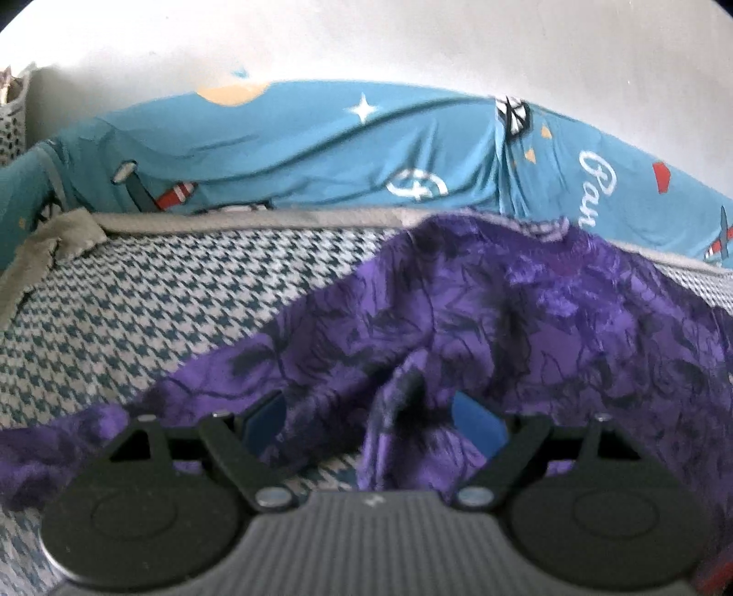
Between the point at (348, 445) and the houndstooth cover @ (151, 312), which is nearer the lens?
The point at (348, 445).
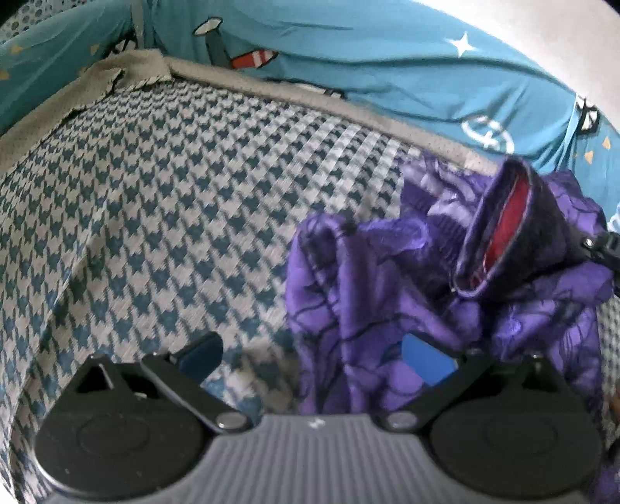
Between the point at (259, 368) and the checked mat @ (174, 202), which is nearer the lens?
The point at (259, 368).
